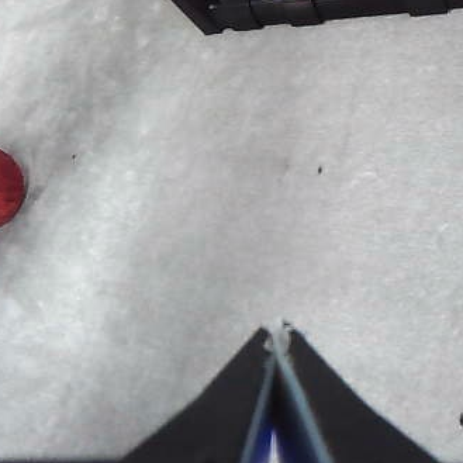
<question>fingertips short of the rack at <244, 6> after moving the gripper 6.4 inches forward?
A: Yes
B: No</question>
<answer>A</answer>
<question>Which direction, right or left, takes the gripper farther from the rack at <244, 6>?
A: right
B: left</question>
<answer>A</answer>
